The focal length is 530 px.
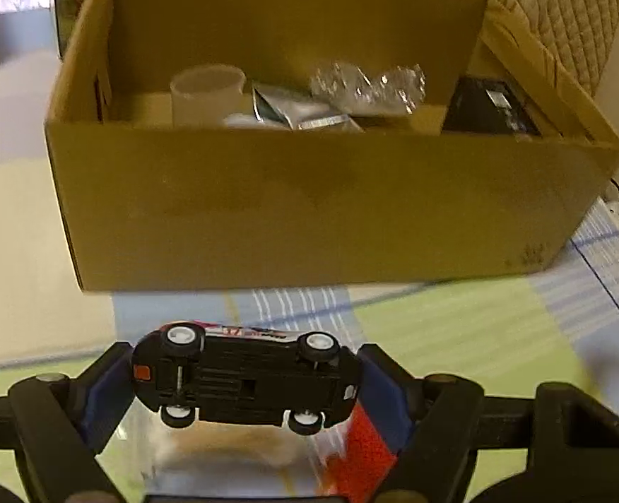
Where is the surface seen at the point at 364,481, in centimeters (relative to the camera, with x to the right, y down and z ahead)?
(2.8, 10.6, 22.6)

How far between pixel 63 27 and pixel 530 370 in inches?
18.70

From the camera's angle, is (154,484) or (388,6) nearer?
(154,484)

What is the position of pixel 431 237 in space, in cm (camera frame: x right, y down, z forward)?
(7.3, -0.8, 30.9)

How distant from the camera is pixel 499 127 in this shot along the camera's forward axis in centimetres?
35.1

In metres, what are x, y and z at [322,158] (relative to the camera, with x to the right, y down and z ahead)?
(0.006, -0.043, 0.240)

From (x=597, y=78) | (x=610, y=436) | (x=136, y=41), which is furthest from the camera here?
(x=597, y=78)

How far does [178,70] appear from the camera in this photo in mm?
411

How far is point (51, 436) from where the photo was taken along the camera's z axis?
0.07 meters

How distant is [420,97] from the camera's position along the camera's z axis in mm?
410

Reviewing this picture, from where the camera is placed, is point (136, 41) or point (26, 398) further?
point (136, 41)

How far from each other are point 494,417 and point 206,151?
0.560 feet

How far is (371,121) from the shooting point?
0.43m

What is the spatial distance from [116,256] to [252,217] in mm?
77

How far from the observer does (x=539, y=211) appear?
0.31m

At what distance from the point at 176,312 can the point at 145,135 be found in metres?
0.12

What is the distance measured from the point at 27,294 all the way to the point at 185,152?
147 mm

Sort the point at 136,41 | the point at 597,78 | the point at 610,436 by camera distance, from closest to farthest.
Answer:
the point at 610,436 < the point at 136,41 < the point at 597,78

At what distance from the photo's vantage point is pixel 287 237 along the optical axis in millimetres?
282

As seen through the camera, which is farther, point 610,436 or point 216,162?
point 216,162

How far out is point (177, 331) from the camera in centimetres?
13.9

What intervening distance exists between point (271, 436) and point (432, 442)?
0.19 meters

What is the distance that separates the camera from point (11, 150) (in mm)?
354
